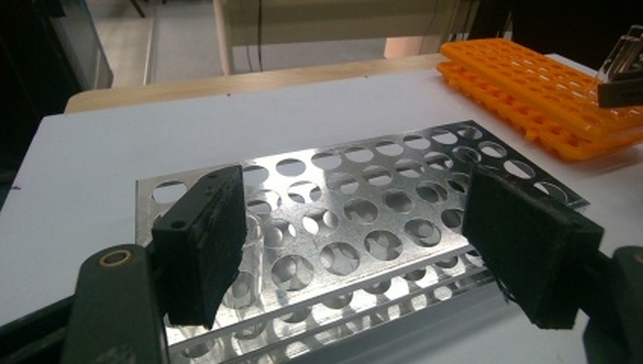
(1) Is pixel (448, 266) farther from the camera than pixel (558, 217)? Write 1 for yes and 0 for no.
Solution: 1
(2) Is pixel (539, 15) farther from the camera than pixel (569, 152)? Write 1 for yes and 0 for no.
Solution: 1
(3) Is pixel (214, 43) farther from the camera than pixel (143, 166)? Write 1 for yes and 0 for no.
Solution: 1
